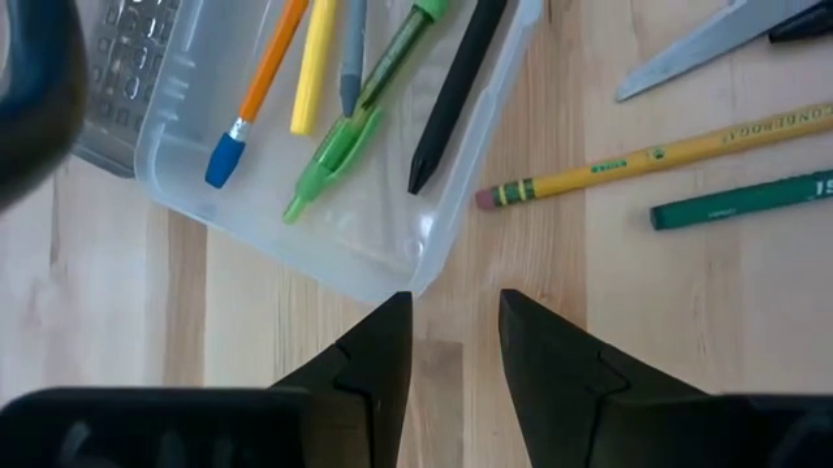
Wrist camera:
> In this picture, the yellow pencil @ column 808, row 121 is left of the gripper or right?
right
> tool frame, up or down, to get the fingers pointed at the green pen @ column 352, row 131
up
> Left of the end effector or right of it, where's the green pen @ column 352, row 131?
left
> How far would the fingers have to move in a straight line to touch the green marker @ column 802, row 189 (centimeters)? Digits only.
10.4
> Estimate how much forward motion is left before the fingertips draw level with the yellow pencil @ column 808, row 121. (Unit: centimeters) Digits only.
2.9
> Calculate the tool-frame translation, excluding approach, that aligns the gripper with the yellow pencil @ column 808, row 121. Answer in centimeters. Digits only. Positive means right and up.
(10.2, 4.6)
